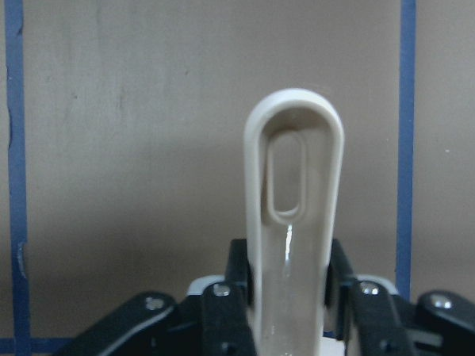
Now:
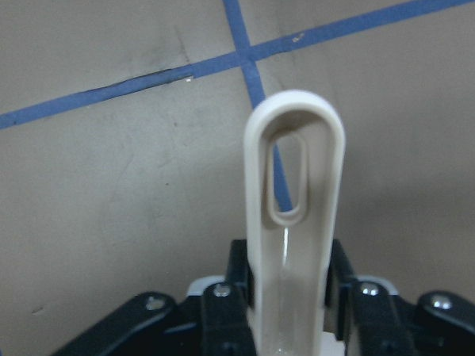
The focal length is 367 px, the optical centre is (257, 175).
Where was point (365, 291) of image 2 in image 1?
on the gripper
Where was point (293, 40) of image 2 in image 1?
out of view
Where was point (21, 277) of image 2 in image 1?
out of view
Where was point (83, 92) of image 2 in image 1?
out of view
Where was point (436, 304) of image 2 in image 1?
on the gripper
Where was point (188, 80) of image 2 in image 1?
out of view
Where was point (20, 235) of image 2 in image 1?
out of view
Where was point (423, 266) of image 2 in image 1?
[150, 218]
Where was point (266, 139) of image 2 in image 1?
moved
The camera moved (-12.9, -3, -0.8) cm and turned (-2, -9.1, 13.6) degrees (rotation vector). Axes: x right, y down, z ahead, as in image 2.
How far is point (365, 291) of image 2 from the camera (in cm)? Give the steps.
Same point in image 1: it moves with the camera, so can't triangulate
Estimated depth ≈ 10.5 cm
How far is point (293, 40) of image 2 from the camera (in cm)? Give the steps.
Same point in image 1: out of view, so can't triangulate
Estimated depth ≈ 23.5 cm
